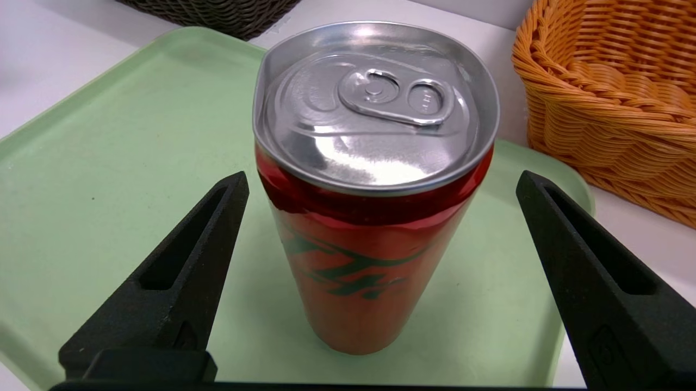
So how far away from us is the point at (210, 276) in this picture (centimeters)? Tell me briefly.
In camera coordinates, the point at (210, 276) has a depth of 8.8 cm.

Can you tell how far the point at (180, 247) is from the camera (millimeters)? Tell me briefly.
Along the camera's viewing axis, the point at (180, 247) is 86 mm out.

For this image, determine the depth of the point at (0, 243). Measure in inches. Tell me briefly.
The point at (0, 243) lies at roughly 8.7 in from the camera.

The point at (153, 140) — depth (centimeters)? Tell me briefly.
In camera coordinates, the point at (153, 140) has a depth of 26.8 cm.

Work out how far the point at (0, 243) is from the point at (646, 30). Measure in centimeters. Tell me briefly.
The distance separating the point at (0, 243) and the point at (646, 30) is roughly 48.5 cm.

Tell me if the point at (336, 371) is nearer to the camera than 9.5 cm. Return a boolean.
False

